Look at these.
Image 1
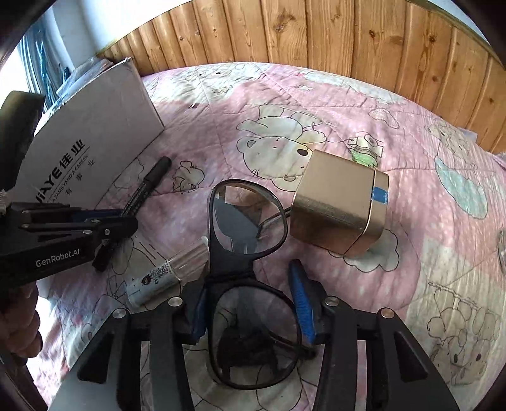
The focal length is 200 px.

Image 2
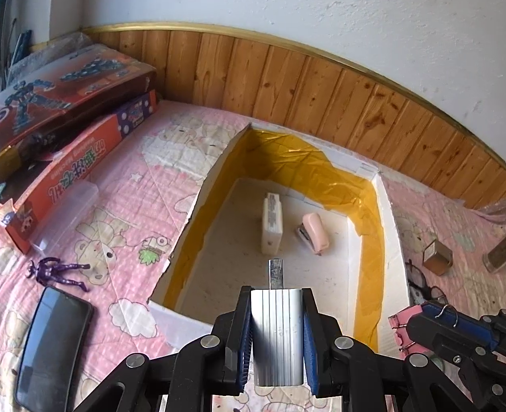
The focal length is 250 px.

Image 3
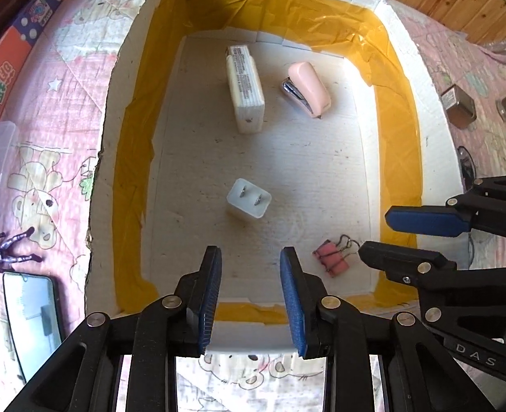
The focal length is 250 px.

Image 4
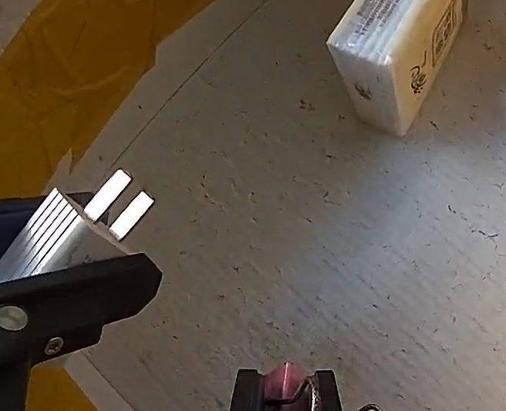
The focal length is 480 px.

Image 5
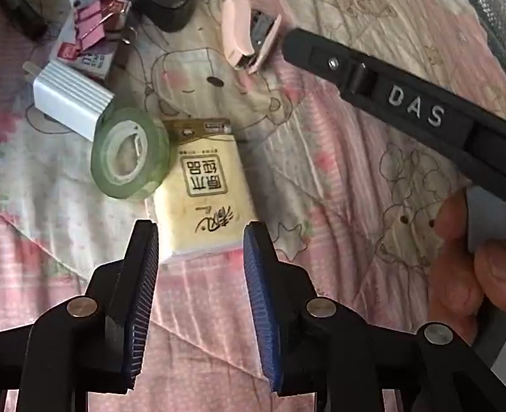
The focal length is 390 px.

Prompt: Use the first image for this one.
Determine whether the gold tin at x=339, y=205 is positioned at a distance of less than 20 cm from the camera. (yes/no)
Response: yes

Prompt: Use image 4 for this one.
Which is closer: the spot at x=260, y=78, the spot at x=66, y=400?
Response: the spot at x=66, y=400

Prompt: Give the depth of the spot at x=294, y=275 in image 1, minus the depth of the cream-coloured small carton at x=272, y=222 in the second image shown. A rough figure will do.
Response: -22 cm

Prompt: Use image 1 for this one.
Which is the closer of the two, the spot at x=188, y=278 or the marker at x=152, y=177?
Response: the spot at x=188, y=278

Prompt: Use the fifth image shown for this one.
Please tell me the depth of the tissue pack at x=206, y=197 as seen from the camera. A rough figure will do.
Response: 20 cm

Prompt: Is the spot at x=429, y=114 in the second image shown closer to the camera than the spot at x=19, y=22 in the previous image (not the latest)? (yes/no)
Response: no

